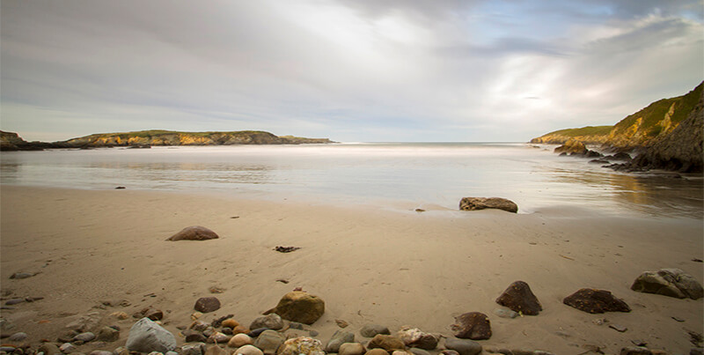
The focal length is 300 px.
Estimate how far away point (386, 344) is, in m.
2.619
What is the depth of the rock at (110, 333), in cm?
271.7
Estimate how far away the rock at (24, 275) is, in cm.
417.6
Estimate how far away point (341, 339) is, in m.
2.748
